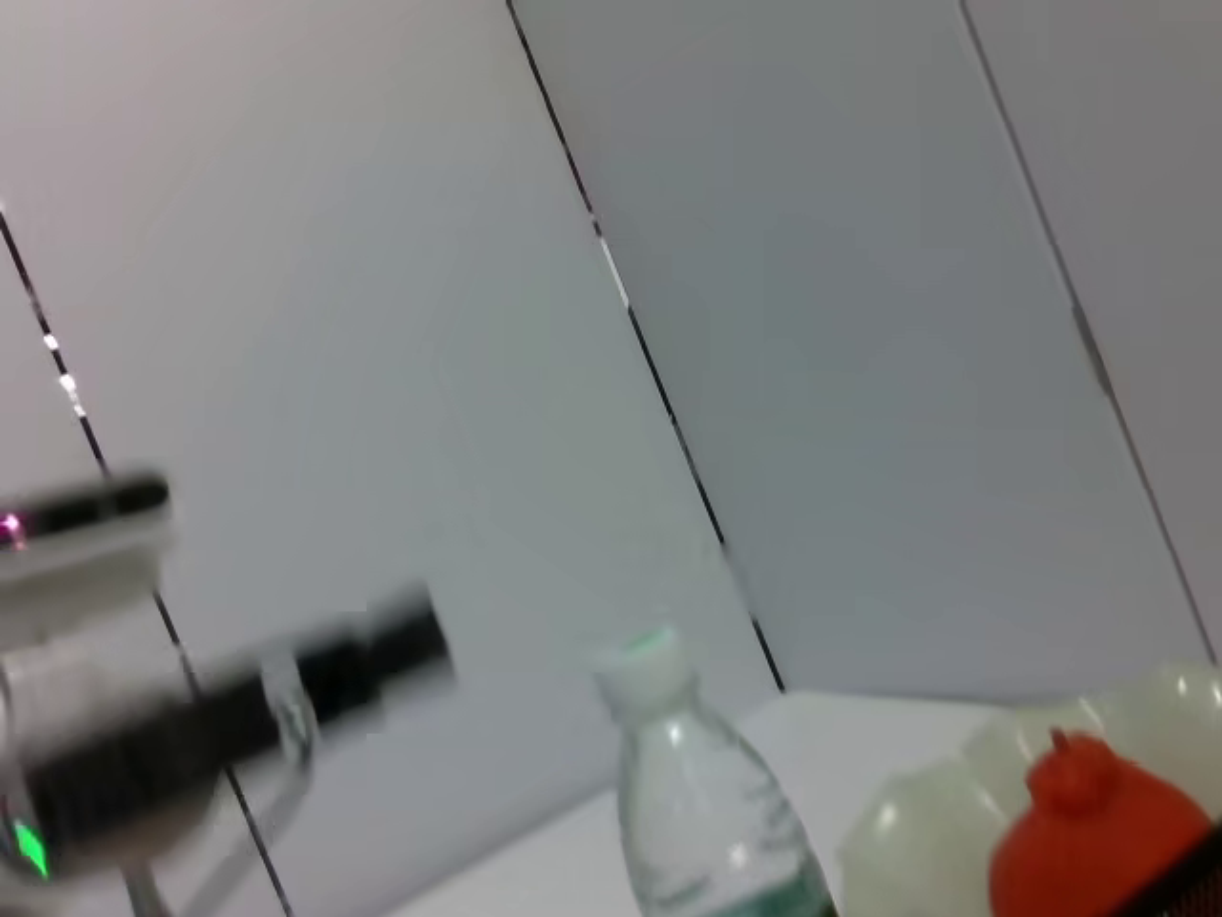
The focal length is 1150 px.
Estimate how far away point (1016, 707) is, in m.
0.73
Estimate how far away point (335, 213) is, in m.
0.87
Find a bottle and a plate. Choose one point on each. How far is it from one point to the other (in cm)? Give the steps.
Bottle: at (697, 801), depth ≈ 36.8 cm
Plate: at (936, 820), depth ≈ 50.1 cm
Difference in the image plane ≈ 12.0 cm
Depth difference = 50.1 − 36.8 = 13.3 cm
Distance = √(difference in the image plane² + depth difference²) = √(12.0² + 13.3²) = 17.9 cm
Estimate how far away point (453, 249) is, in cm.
90.2
